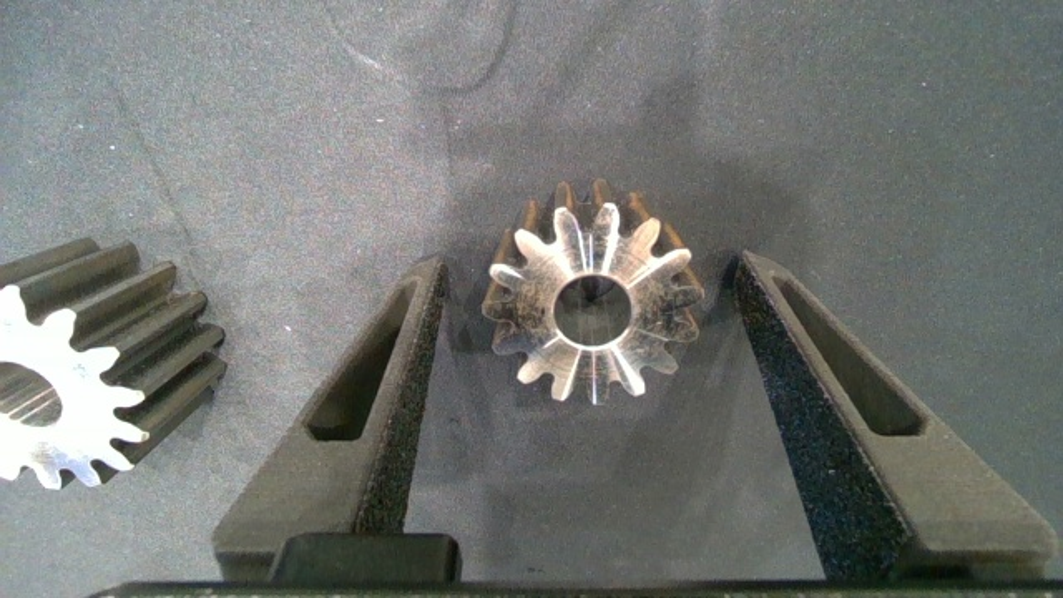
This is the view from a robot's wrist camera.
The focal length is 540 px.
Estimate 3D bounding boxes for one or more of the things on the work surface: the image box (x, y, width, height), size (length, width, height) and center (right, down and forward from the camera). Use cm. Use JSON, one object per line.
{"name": "metal gear", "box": [482, 179, 222, 225], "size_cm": [4.0, 3.9, 2.4], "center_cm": [1.2, -0.3, 11.4]}

